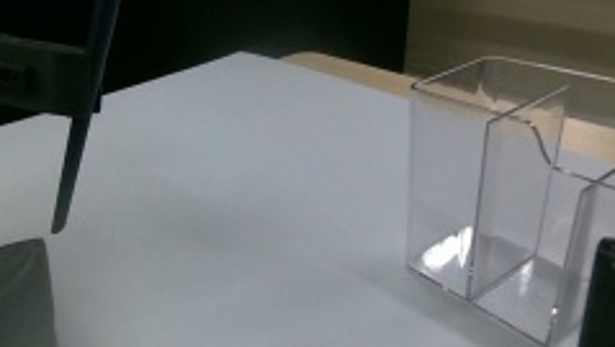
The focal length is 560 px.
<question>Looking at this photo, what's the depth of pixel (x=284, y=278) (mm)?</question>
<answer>305</answer>
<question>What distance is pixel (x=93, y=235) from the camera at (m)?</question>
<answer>0.351</answer>
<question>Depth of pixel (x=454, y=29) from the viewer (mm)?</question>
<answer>1735</answer>
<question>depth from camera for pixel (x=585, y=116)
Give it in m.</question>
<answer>0.260</answer>
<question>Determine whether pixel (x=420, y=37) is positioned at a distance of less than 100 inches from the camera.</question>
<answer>yep</answer>
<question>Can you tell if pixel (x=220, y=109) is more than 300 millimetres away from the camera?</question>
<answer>yep</answer>
